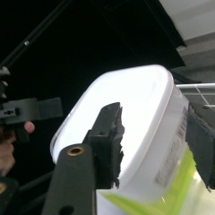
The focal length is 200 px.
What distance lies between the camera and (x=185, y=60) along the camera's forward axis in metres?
1.717

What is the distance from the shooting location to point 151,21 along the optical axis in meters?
1.384

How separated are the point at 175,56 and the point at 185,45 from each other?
1.199ft

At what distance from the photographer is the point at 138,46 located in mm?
1585

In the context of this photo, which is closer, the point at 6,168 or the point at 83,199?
the point at 83,199

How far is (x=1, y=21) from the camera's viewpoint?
1042 mm

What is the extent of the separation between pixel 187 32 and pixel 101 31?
2.776 ft

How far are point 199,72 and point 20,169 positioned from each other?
4.641 ft

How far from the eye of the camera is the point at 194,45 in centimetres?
175.2

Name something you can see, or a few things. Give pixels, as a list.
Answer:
- green box (172, 188)
- tub (145, 125)

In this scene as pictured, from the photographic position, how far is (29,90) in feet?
3.684

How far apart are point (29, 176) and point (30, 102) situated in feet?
3.407

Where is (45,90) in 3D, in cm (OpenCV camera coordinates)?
(-34.6, -9.4, 117.2)

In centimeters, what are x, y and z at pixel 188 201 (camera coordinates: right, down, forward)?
(8.3, 9.6, 18.8)

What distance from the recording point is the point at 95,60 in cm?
135.0

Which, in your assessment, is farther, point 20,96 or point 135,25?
point 135,25

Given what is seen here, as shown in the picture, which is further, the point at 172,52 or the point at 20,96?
the point at 172,52

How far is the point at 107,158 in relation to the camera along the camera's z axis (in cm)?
7.6
